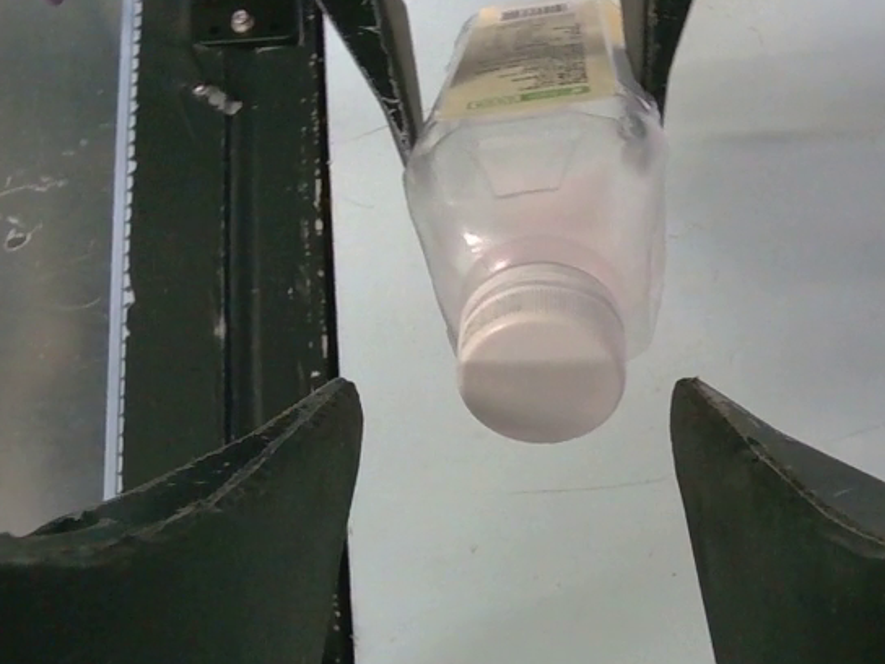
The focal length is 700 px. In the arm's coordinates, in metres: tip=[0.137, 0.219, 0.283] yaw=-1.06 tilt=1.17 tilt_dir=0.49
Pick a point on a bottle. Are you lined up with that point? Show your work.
Bottle: pixel (537, 157)
Going straight down, the gripper lands at: (510, 401)
Error right in the image ≈ 0.008 m
Error up in the image ≈ 0.065 m
Image right, in the arm's axes = (cos(yaw), sin(yaw)) = (cos(-1.06), sin(-1.06)) = (0.489, -0.872)
Image up, in the arm's axes = (-sin(yaw), cos(yaw)) = (0.872, 0.489)
Move = error right × image right + error up × image up = 0.008 × (0.489, -0.872) + 0.065 × (0.872, 0.489) = (0.061, 0.025) m
New position = tip + move = (0.137, 0.219) + (0.061, 0.025) = (0.198, 0.244) m
Length of the move = √(0.061² + 0.025²) = 0.066 m
Lined up (within 0.02 m)? 0.066 ≥ 0.02, so no
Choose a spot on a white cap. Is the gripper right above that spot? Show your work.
White cap: pixel (542, 332)
Going straight down, the gripper lands at: (510, 401)
Error right in the image ≈ 0.006 m
Error up in the image ≈ 0.014 m
Image right, in the arm's axes = (cos(yaw), sin(yaw)) = (cos(-1.06), sin(-1.06)) = (0.489, -0.872)
Image up, in the arm's axes = (-sin(yaw), cos(yaw)) = (0.872, 0.489)
Move = error right × image right + error up × image up = 0.006 × (0.489, -0.872) + 0.014 × (0.872, 0.489) = (0.015, 0.002) m
New position = tip + move = (0.137, 0.219) + (0.015, 0.002) = (0.152, 0.221) m
Length of the move = √(0.015² + 0.002²) = 0.015 m
Lined up (within 0.02 m)? 0.015 < 0.02, so yes
